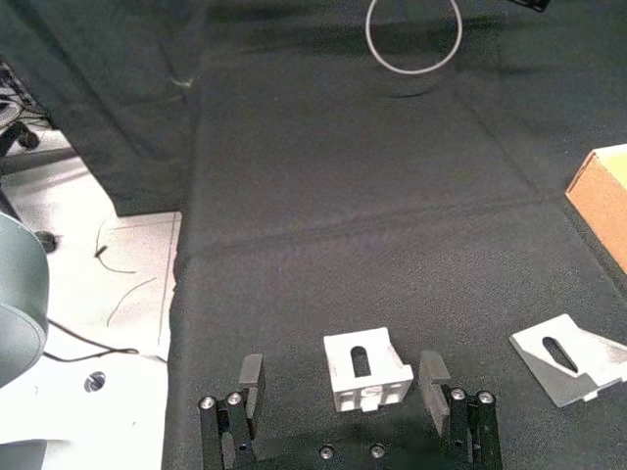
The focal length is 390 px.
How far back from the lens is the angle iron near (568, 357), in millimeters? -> It's 199 millimeters away.
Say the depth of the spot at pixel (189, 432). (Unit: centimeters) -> The depth is 19.5 centimeters.
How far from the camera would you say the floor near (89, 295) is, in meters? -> It's 1.113 meters away.
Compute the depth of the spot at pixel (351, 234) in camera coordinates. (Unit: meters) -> I'd say 0.261 meters.
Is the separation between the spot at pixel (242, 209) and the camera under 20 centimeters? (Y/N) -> N
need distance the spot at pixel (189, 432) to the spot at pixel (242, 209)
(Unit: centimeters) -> Approximately 14.8 centimeters.
